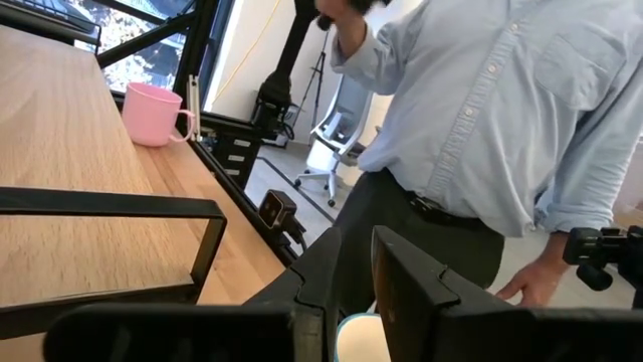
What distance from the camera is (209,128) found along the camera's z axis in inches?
31.45

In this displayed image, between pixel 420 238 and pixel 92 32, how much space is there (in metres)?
1.05

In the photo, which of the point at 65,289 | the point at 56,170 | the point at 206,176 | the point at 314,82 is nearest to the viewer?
the point at 65,289

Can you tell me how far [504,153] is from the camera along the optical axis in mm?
505

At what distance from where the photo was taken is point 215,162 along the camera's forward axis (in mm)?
642

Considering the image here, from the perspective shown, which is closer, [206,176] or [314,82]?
[206,176]

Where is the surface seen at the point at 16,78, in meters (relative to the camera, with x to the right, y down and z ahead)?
(-0.223, -0.077, 0.233)

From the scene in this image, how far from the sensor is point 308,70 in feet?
11.46

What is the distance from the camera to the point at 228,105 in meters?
3.31

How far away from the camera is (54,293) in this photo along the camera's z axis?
0.10 m

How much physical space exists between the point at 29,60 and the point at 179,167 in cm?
28.2

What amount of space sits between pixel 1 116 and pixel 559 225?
0.68m

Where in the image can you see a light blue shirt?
(502, 111)

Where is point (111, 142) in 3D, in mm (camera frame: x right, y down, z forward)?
(-137, -27, 207)

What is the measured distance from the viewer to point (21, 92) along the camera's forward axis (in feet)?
0.71

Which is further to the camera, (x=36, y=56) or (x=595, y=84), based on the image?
(x=595, y=84)

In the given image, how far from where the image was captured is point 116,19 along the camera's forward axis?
9.229 feet

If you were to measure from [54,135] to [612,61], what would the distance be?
2.082 feet
